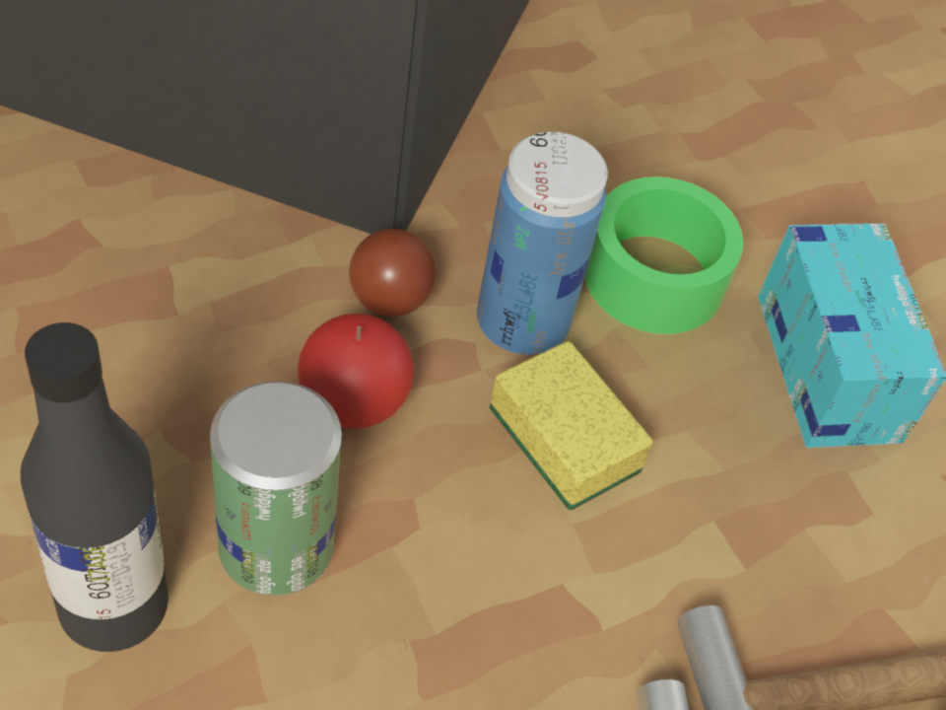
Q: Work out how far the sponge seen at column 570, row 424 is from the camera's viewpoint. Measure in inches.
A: Approximately 32.4 inches
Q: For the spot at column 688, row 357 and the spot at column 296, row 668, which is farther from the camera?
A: The spot at column 688, row 357
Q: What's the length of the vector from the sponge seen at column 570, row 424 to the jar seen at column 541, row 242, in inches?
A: Approximately 4.4 inches
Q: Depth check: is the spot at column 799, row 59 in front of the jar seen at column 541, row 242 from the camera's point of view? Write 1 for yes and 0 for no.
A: 0
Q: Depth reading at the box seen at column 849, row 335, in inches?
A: Approximately 33.0 inches
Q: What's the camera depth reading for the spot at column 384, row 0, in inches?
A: Approximately 30.9 inches
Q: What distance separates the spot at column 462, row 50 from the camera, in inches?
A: Approximately 36.4 inches
